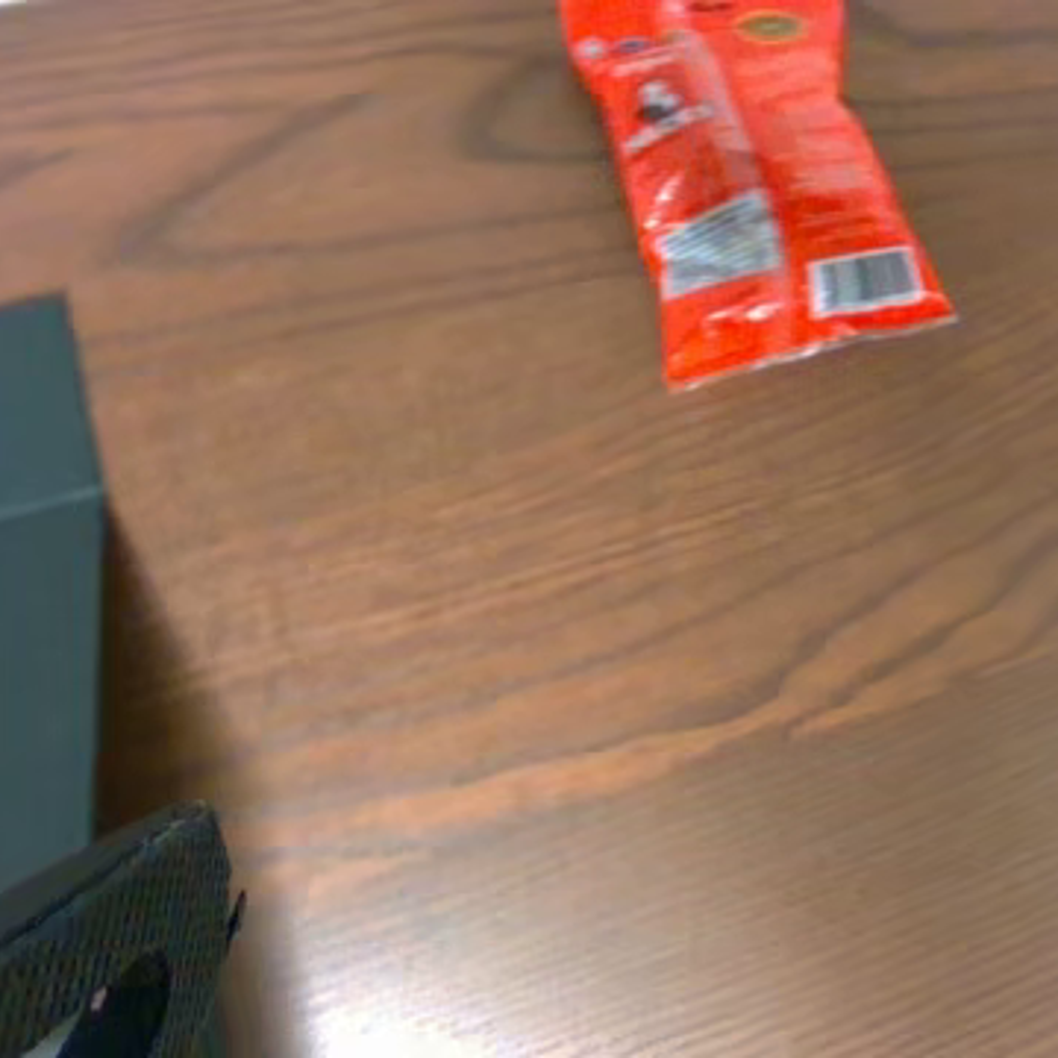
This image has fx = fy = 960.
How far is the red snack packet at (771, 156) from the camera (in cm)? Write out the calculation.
Real size: about 9.4 cm
Edge pixels: (628, 198), (862, 130)
Size in the image = sqrt((862 - 628)^2 + (198 - 130)^2) = 244 px
Depth = focal length * real size / size in the image = 960 * 9.4 / 244 = 37.0 cm
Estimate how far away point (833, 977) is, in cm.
34.8
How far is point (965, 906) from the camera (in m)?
0.358
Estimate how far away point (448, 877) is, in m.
0.338
